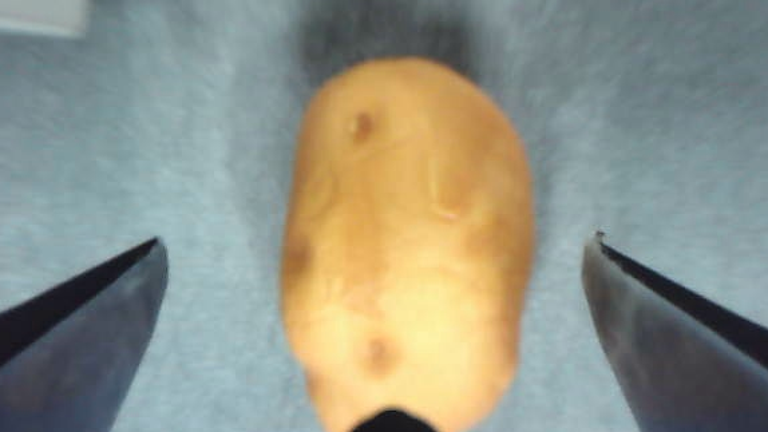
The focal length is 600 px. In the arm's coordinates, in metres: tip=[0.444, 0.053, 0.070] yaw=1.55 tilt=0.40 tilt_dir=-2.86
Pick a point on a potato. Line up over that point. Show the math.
Potato: at (408, 245)
Where the gripper would land: (384, 253)
Error right in the image ≈ 0.006 m
Error up in the image ≈ 0.003 m
Image right, in the arm's axes = (cos(yaw), sin(yaw)) = (cos(1.55), sin(1.55)) = (0.021, 1.000)
Image up, in the arm's axes = (-sin(yaw), cos(yaw)) = (-1.000, 0.021)
Move = error right · image right + error up · image up = 0.006 · (0.021, 1.000) + 0.003 · (-1.000, 0.021) = (-0.003, 0.006) m
New position = tip + move = (0.444, 0.053) + (-0.003, 0.006) = (0.441, 0.059) m
Length of the move = √((-0.003)² + 0.006²) = 0.007 m
Lined up before the move (within 0.02 m)? 0.007 < 0.02, so yes
